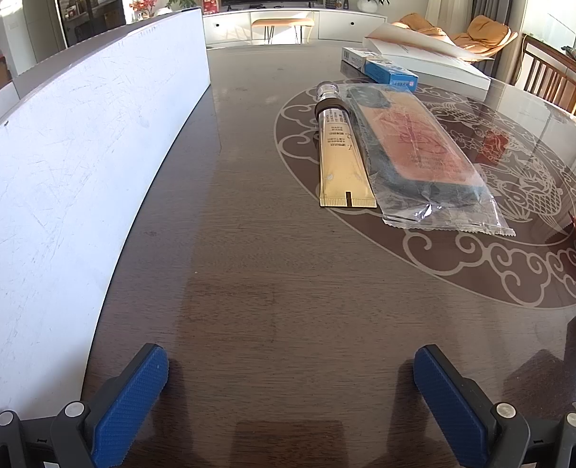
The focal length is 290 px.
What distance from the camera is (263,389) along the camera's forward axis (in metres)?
0.10

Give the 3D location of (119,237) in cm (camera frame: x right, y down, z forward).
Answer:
(-9.4, 0.0, 14.5)

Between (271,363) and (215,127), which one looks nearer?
(271,363)

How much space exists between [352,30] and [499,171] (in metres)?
2.76

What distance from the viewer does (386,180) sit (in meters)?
0.17

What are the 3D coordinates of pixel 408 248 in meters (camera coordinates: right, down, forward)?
(0.064, 0.007, 0.148)

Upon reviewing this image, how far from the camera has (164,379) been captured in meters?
0.10

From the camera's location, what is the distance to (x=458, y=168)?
7.07 inches

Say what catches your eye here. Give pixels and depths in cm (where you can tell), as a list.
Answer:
- white board [40,201]: 8.1 cm
- yellow tube [342,158]: 18.1 cm
- clear bag [420,153]

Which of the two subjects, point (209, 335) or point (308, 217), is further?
point (308, 217)

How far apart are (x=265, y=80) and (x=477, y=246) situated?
289 mm

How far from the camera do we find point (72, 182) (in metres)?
0.10

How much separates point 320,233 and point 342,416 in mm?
92

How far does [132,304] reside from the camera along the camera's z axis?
127 mm

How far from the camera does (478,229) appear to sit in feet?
0.50

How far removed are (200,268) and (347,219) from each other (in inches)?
3.28

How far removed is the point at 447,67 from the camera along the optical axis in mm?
366

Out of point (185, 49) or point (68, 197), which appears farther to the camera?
point (185, 49)
